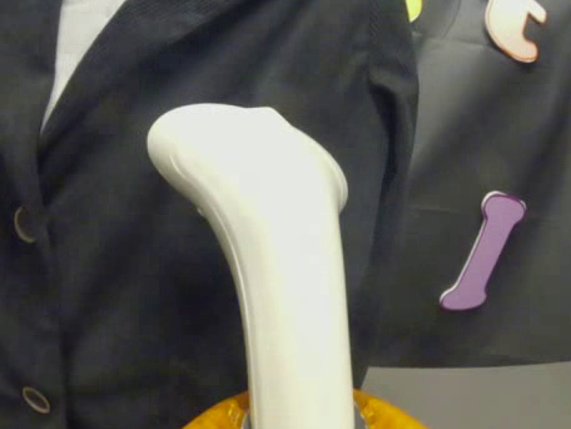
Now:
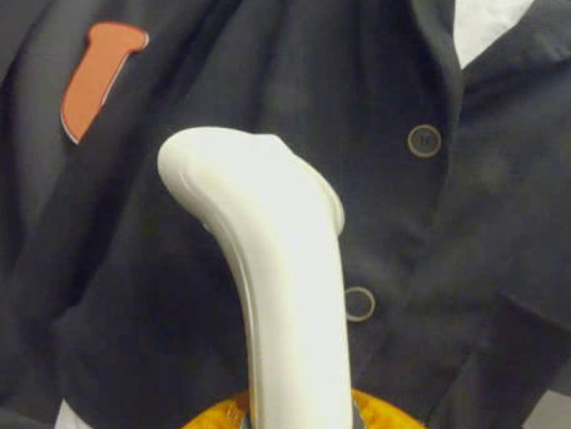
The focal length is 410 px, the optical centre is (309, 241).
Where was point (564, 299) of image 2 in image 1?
hidden
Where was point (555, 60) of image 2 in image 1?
[169, 41]
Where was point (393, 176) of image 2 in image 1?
[12, 276]
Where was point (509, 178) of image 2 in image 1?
[136, 229]
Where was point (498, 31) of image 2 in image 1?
[99, 38]
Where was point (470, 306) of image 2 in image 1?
[149, 385]
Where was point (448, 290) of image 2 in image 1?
[116, 375]
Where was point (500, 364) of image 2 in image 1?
out of view
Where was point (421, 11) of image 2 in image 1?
out of view
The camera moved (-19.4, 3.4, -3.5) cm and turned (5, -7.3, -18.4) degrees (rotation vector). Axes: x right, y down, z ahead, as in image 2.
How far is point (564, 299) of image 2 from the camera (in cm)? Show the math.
In image 1: hidden, so can't triangulate
Depth by eye ≈ 25.3 cm
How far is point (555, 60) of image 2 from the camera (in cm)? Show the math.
In image 1: (169, 41)
Lens distortion: too large to triangulate
Depth by eye ≈ 23.7 cm
